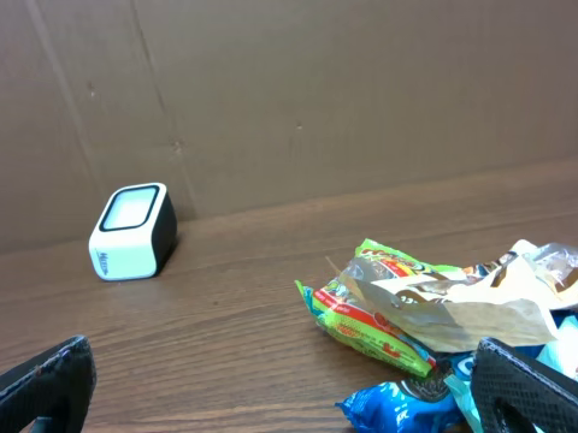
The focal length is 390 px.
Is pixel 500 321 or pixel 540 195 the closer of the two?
pixel 500 321

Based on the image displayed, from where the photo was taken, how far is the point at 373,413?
0.245 metres

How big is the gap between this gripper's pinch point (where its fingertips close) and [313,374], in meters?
0.243

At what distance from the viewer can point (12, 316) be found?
0.480 meters

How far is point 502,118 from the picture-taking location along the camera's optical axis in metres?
0.580

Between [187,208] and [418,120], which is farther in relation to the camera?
[187,208]

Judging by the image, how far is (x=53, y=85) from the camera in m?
0.564

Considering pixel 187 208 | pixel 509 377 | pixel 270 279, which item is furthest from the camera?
pixel 187 208

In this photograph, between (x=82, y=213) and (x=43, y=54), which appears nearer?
(x=43, y=54)

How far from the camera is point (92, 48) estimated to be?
542 mm

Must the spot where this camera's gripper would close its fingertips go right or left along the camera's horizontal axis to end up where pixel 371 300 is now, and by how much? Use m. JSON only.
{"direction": "right", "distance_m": 0.060}

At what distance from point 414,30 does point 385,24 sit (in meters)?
0.041

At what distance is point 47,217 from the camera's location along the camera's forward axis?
65.1cm

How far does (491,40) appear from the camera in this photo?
1.756ft

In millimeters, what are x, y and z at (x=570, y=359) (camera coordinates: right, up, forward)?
(173, -88, 242)

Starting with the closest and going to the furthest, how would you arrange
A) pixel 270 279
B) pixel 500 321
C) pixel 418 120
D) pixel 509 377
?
pixel 509 377 → pixel 500 321 → pixel 270 279 → pixel 418 120

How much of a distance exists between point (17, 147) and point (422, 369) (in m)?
0.656

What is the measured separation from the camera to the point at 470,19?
0.524 m

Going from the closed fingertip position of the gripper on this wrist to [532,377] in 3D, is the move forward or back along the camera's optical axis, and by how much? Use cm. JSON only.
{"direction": "back", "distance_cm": 2.1}

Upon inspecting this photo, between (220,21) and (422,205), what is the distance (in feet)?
1.223

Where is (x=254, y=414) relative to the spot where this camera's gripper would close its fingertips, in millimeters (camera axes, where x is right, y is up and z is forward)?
(-24, -115, 199)

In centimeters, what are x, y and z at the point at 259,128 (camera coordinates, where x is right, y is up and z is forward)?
(-4.5, 13.3, 58.7)

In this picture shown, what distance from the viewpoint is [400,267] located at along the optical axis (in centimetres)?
33.5

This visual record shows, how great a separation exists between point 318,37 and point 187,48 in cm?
18.3

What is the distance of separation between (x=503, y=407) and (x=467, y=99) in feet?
1.869

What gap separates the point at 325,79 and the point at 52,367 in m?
0.539

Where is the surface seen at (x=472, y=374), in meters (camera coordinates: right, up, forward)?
(0.045, -0.039, 0.097)
